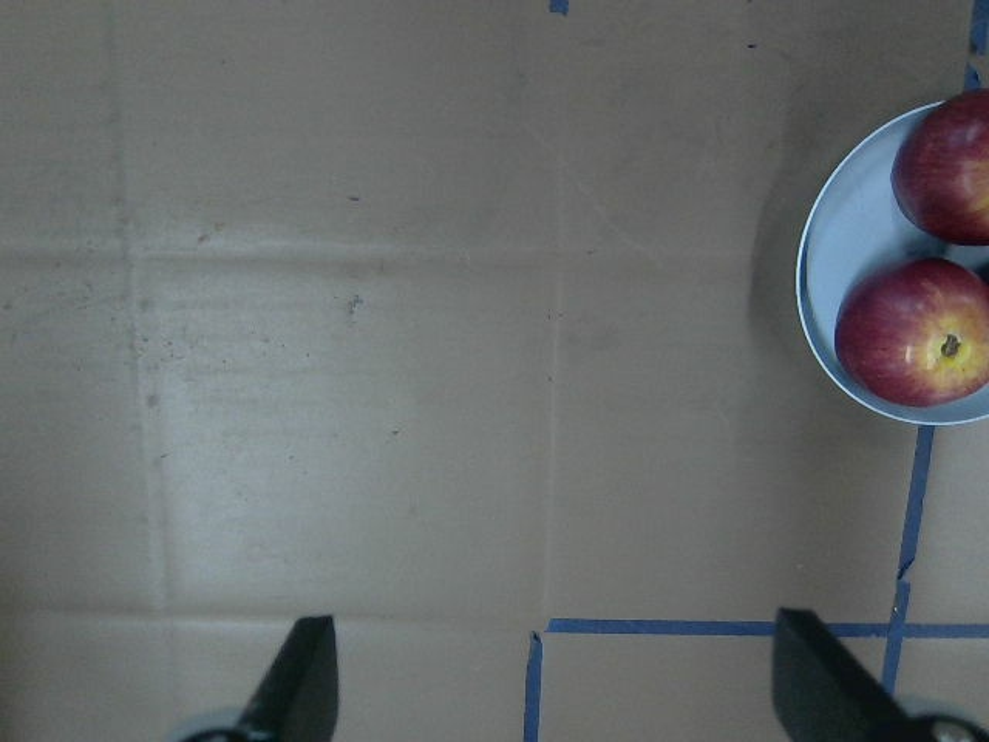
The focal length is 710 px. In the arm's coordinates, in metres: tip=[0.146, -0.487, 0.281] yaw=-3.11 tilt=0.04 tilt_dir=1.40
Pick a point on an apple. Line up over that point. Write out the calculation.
Apple: pixel (912, 331)
Going straight down, the gripper lands at: (523, 404)
Gap right in the picture ≈ 0.197 m
Gap up in the picture ≈ 0.048 m
Picture right, in the arm's axes = (cos(yaw), sin(yaw)) = (cos(-3.11), sin(-3.11)) = (-1.000, -0.032)
Picture up, in the arm's axes = (-sin(yaw), cos(yaw)) = (0.032, -1.000)
Move = gap right × picture right + gap up × picture up = 0.197 × (-1.000, -0.032) + 0.048 × (0.032, -1.000) = (-0.195, -0.054) m
New position = tip + move = (0.146, -0.487) + (-0.195, -0.054) = (-0.049, -0.541) m
Length of the move = √((-0.195)² + (-0.054)²) = 0.202 m
Already lined up (within 0.02 m)? 0.202 ≥ 0.02, so no
